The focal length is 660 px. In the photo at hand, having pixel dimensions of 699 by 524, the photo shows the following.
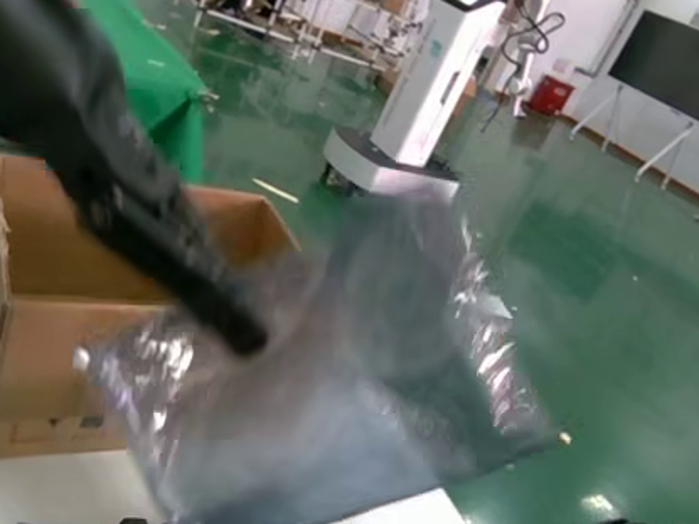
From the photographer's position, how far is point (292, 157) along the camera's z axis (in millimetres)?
3722

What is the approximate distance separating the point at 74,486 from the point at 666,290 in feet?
14.38

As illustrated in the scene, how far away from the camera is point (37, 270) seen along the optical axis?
2.383ft

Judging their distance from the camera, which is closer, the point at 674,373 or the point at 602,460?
the point at 602,460

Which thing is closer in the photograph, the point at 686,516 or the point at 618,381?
the point at 686,516

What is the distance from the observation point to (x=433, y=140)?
11.523 feet

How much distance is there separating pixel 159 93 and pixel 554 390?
74.38 inches

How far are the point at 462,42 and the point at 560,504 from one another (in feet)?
7.17

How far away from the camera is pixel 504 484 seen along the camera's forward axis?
1.99m

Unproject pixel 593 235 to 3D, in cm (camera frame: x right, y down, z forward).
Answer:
(174.0, -19.3, 470.5)

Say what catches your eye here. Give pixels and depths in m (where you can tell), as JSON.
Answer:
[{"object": "box", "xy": [58, 320], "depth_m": 0.496}, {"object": "bag", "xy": [342, 386]}]

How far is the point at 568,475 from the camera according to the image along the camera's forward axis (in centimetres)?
215.4

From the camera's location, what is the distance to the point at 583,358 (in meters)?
2.98

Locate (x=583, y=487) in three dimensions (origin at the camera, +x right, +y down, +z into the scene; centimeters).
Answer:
(75.6, 72.9, 213.4)

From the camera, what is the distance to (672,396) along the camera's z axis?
3014 millimetres

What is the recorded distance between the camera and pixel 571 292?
3.62m

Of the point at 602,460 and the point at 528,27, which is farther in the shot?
the point at 528,27

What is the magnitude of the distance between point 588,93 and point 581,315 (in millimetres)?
4884
